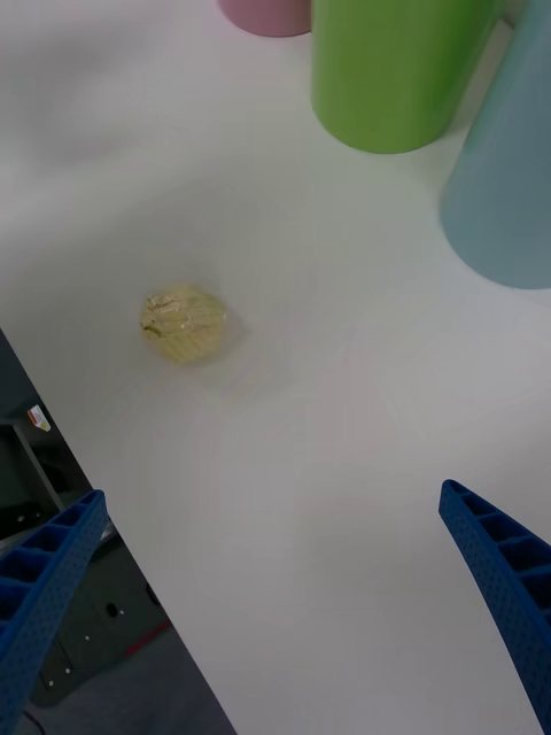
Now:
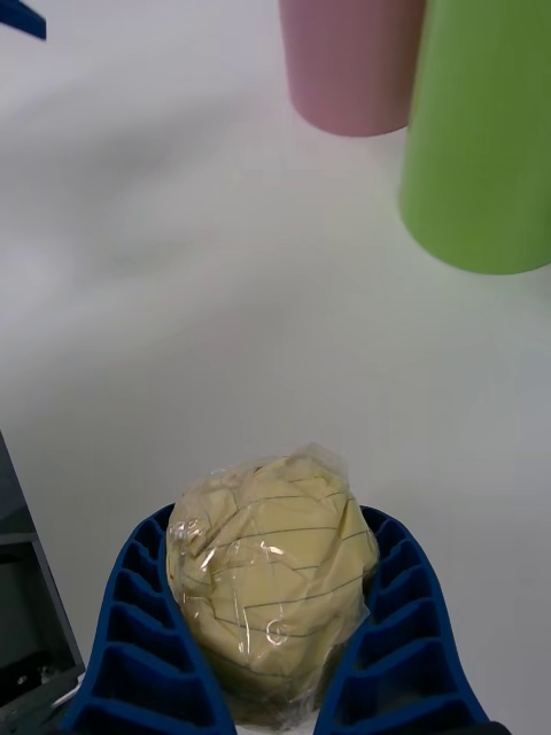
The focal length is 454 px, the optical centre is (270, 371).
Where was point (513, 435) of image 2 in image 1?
[393, 272]
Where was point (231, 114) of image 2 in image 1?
[165, 16]
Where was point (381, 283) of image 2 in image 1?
[296, 162]
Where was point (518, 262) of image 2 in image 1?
[400, 140]
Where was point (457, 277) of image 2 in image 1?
[356, 155]
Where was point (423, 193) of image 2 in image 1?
[324, 82]
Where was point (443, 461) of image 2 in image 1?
[342, 292]
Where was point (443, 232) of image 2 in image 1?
[342, 116]
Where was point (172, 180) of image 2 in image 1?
[116, 79]
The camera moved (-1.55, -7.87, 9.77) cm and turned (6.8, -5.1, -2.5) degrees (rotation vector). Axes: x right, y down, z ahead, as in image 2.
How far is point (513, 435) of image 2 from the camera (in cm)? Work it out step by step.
Match in image 1: (393, 272)
Lens distortion: small
Corrected for the turn = (393, 272) rotated by (-6.8, 5.1, 2.5) degrees = (438, 332)
Disparity in y = 332 - 435 = -103 px
Pixels from centre = 332 - 371 = -39 px
Depth = (focal length * move down - pixels from centre * move ahead) / disparity = (454 * (-7.87) - (-39) * 9.77) / (-103) = (-3572.98 - (-381.03)) / (-103) = -3191.95 / (-103) = 31.0 cm
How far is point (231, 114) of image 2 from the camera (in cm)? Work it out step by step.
Match in image 1: (165, 16)
Lens distortion: too large to triangulate
Depth by eye ~ 45.1 cm
